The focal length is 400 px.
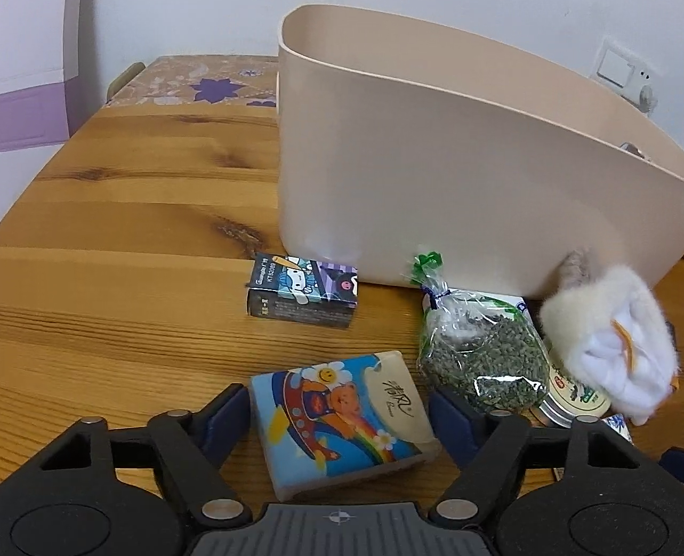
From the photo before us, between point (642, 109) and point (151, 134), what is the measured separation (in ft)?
2.61

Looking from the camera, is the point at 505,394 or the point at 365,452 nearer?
the point at 365,452

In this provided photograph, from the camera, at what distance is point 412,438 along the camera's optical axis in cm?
13.2

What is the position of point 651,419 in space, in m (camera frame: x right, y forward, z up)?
(0.197, 0.183, -0.086)

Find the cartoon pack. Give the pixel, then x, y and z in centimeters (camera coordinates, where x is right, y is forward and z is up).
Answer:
(342, 421), at (0.0, 13.3, -5.0)

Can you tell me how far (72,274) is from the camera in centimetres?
19.3

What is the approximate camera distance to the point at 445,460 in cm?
15.6

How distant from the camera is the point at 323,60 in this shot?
284 millimetres

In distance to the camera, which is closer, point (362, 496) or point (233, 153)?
point (362, 496)

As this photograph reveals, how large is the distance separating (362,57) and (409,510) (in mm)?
318

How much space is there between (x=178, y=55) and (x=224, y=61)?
84mm

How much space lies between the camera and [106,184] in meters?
0.25

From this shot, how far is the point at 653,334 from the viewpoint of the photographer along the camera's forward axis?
17.0cm

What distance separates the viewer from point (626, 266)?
0.649 ft

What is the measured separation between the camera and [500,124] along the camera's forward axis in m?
0.13

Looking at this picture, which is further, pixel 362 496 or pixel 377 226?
pixel 377 226

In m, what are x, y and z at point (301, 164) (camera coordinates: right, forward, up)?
(-0.017, 0.162, 0.048)

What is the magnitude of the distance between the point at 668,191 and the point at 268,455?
0.22m
